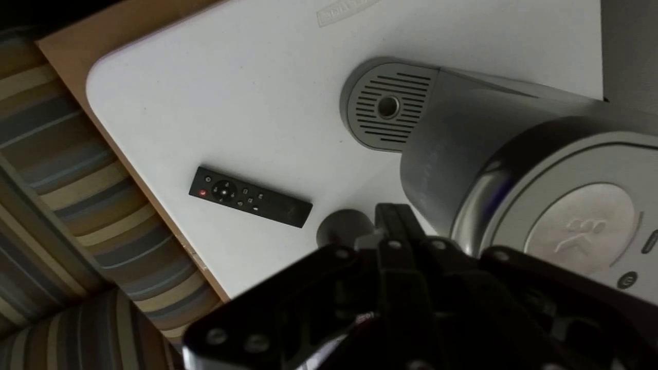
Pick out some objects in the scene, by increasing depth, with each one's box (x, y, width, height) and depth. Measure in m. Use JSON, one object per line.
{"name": "black remote control", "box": [189, 167, 124, 61], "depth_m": 0.466}
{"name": "striped sofa", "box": [0, 29, 221, 341], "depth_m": 0.776}

